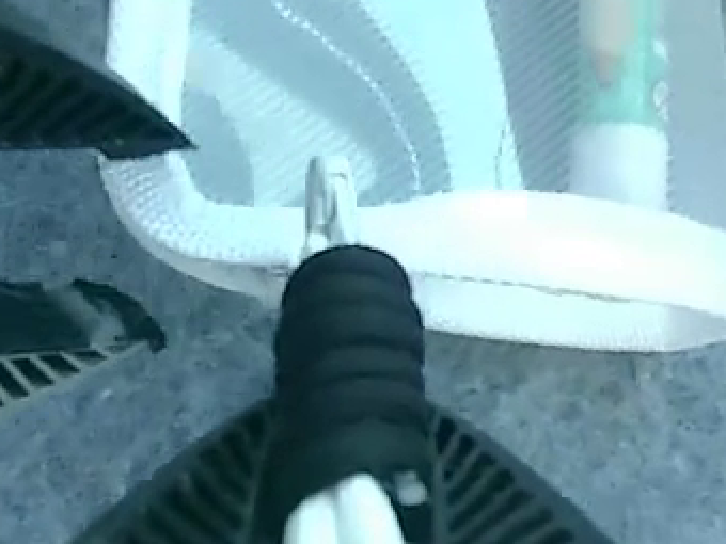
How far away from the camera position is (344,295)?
11.7 centimetres

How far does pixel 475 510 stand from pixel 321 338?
1.06 inches

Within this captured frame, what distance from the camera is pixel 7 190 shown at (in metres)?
0.212

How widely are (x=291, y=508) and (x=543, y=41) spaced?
0.141m

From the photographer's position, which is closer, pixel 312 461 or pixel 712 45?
pixel 312 461

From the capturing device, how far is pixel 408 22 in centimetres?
21.7

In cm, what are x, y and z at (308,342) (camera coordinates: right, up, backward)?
(-0.6, -0.8, -11.5)

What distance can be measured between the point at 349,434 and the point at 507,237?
0.054 metres

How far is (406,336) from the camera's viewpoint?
116 mm

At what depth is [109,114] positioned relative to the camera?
13.7 cm

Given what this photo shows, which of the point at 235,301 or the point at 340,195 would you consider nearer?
the point at 340,195

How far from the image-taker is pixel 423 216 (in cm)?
14.3

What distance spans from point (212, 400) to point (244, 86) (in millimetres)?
67

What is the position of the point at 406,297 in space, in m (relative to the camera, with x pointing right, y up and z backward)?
(0.006, -0.003, -0.121)

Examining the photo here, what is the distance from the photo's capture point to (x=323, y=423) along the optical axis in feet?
0.350

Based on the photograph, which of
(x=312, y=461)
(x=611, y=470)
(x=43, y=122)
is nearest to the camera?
(x=312, y=461)

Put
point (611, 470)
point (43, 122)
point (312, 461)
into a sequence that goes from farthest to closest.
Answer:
point (611, 470), point (43, 122), point (312, 461)

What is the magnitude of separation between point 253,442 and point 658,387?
0.385ft

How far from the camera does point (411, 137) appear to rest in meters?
0.209

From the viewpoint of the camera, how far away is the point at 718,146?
218mm

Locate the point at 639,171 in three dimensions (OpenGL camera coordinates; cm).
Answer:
(6.1, 2.2, -20.7)

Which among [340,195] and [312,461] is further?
[340,195]

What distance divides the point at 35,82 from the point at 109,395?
0.089 metres
